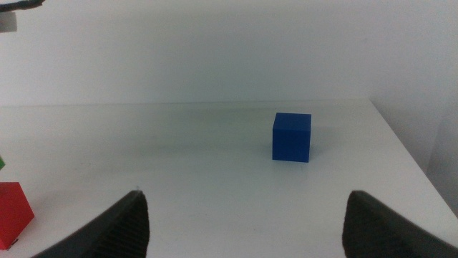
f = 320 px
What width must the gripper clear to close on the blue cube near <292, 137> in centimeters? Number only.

4.9

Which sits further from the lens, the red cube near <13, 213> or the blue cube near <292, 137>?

blue cube

